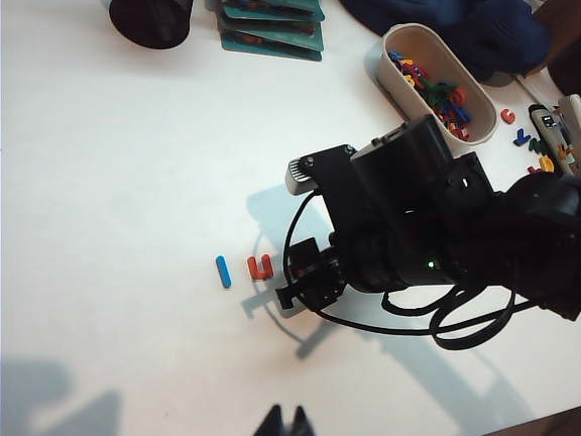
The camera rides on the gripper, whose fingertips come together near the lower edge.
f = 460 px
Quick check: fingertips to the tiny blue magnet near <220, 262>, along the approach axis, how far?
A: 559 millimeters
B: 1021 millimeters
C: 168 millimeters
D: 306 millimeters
D
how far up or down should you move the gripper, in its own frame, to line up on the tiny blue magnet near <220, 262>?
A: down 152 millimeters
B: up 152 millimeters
A
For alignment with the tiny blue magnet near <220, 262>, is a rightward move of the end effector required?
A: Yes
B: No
B
